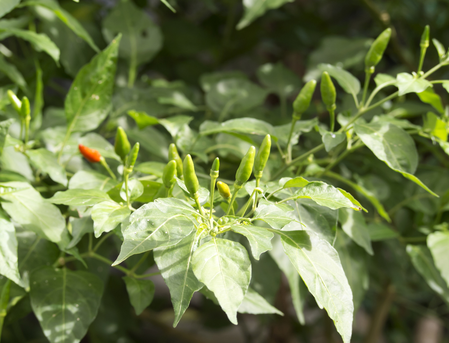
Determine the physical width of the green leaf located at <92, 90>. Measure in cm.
It's about 2.3 cm across.
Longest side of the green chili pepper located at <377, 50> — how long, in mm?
25 mm, roughly.
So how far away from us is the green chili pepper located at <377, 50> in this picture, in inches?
Estimated at 10.5 in.
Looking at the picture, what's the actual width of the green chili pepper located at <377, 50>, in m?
Looks like 0.007 m.
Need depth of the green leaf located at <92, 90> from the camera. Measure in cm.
It's 29.4 cm away.
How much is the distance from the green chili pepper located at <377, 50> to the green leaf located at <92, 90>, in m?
It's about 0.152 m.
